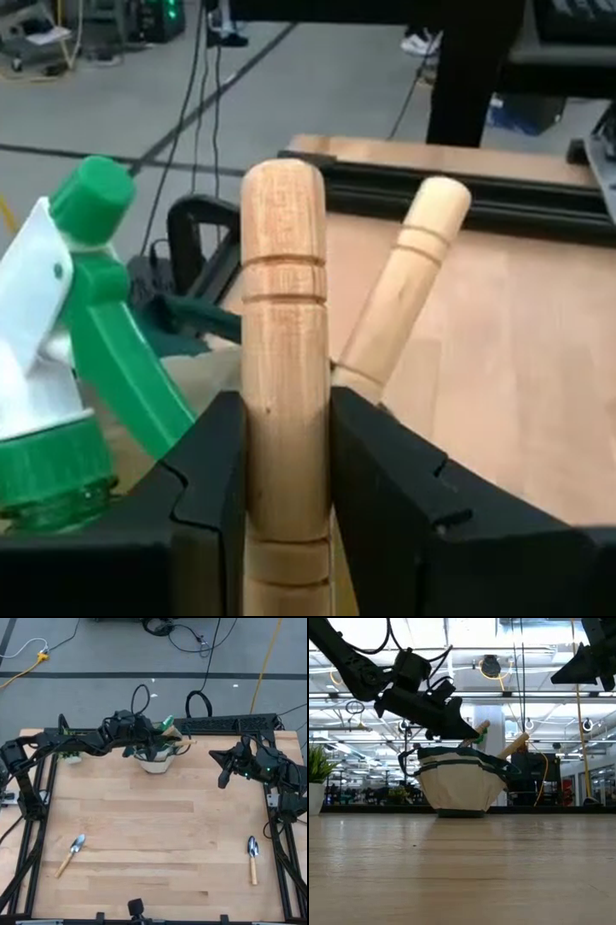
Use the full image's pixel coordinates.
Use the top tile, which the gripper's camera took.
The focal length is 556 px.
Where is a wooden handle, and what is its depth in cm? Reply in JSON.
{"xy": [403, 273], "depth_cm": 17.9}
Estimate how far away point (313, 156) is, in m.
0.57
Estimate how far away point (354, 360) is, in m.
0.18
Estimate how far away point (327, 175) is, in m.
0.54
